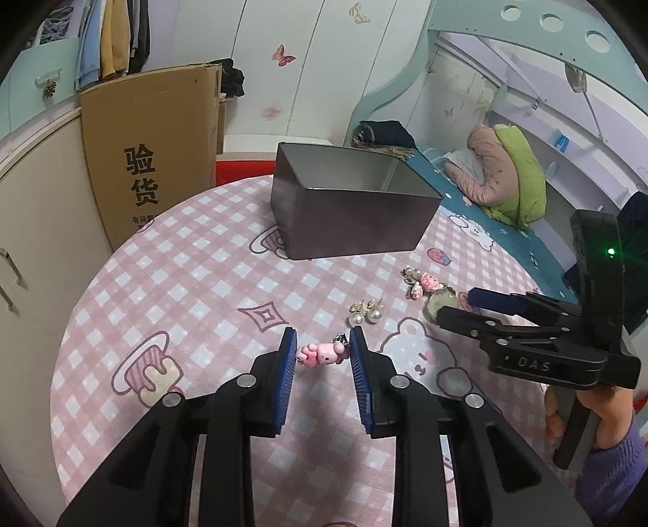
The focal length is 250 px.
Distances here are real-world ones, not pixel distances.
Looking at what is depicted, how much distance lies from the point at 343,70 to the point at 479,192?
1.05 metres

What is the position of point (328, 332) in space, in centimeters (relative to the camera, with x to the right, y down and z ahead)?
(0.2, 4.2, 17.0)

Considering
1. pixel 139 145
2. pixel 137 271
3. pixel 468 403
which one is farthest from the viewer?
pixel 139 145

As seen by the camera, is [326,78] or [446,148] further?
[446,148]

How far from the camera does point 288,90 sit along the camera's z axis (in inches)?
44.51

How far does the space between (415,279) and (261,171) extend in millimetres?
1084

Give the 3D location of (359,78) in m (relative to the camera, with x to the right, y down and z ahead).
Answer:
(0.198, -1.149, 1.154)

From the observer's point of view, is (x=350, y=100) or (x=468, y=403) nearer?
(x=468, y=403)

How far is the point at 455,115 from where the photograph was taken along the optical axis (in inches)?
56.66

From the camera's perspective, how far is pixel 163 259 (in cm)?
17.5

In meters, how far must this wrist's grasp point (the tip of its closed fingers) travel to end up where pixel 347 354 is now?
0.01

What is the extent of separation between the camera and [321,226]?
0.19m

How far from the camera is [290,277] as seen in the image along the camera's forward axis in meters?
0.20

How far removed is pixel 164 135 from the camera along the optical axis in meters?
0.54

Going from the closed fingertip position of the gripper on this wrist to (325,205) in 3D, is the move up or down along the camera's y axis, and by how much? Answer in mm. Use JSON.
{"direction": "up", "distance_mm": 82}

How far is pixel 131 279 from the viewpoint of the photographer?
15.4 centimetres

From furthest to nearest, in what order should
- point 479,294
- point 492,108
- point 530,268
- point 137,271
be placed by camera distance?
point 492,108 > point 530,268 > point 479,294 > point 137,271

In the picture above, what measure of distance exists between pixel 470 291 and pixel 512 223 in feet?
4.78

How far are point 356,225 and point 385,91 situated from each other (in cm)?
153.0

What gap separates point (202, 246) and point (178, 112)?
604 mm

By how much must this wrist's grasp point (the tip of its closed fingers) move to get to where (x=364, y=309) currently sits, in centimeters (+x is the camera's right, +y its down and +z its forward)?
(3.0, -0.6, 5.9)

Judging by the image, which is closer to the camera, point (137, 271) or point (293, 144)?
point (137, 271)

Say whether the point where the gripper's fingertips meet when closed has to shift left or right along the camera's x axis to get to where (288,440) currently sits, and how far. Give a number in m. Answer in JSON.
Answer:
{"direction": "left", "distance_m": 0.020}

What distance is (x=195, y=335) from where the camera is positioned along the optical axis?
0.14 m

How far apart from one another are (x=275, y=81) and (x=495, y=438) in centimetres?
152.8

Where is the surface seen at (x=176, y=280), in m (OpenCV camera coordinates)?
(-0.113, 0.006, 0.166)

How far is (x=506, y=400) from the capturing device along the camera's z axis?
0.15m
